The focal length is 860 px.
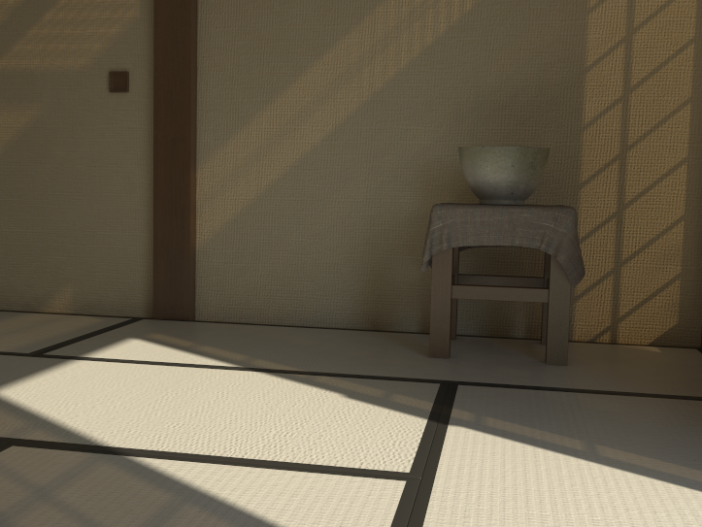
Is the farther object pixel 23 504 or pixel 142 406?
pixel 142 406

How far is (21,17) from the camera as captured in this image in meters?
4.22

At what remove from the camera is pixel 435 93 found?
12.8 ft

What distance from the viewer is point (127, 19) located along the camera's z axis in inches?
163

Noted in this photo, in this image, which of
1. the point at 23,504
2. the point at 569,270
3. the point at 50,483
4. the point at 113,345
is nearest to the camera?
the point at 23,504

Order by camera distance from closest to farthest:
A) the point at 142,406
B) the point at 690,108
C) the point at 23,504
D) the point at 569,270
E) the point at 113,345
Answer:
the point at 23,504 < the point at 142,406 < the point at 569,270 < the point at 113,345 < the point at 690,108

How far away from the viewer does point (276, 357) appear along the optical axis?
3253mm

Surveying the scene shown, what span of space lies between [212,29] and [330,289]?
1350 mm

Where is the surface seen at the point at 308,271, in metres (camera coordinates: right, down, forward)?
(-0.20, 0.04, 4.06)

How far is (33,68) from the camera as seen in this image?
13.9 feet

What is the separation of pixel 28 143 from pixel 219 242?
1.11 m

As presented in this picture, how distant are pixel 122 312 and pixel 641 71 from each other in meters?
2.66

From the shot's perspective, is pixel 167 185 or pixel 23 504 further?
pixel 167 185

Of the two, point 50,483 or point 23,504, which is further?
point 50,483

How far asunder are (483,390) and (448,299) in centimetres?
58

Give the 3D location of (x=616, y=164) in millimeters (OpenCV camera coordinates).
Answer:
(1151, -430, 3785)

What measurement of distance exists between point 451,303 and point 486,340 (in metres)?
0.54

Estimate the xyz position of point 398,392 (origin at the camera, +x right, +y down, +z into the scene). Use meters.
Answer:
(0.15, 0.41, 2.74)

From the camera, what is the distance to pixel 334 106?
3981 millimetres

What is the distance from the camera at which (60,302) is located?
4.31m

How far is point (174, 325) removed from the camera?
395 cm

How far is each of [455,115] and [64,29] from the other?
1.96 metres

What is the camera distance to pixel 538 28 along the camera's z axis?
12.5 feet
